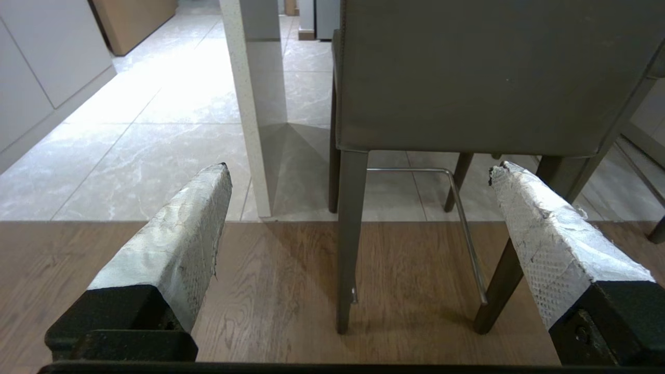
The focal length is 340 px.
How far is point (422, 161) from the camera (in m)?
1.333
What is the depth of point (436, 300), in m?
0.889
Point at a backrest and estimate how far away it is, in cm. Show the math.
Location: (476, 76)
Edge pixels: (337, 78), (641, 78)
Apparent size = 641 - 337 = 304 px
True size ~ 36.3 cm
Distance = focal length * true size / apparent size = 340 * 36.3 / 304 = 40.6 cm
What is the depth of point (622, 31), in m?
0.362
